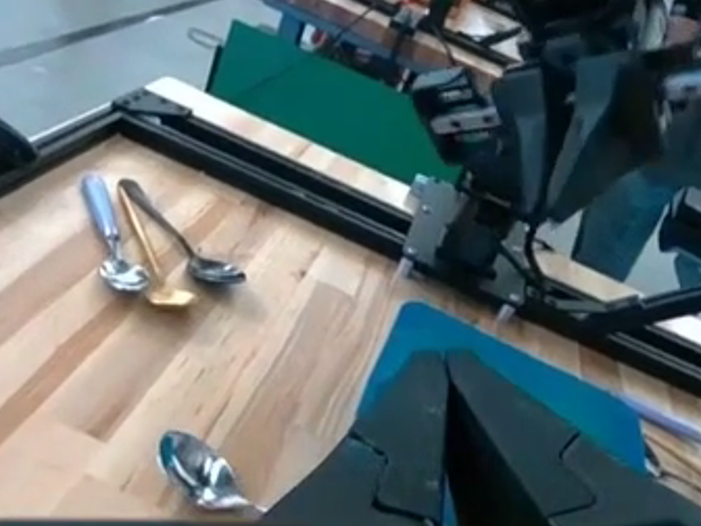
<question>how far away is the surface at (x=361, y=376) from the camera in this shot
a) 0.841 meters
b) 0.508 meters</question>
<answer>b</answer>
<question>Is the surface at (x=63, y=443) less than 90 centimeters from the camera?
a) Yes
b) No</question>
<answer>a</answer>
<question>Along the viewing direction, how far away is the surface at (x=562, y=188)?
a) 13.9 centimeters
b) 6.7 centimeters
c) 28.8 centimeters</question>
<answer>c</answer>
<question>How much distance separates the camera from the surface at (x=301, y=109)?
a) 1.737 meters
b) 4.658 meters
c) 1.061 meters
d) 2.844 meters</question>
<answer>a</answer>
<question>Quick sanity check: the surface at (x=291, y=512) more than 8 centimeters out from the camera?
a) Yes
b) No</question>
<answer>b</answer>
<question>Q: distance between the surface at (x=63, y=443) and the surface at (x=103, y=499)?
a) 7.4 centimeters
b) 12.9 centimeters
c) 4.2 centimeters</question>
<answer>c</answer>
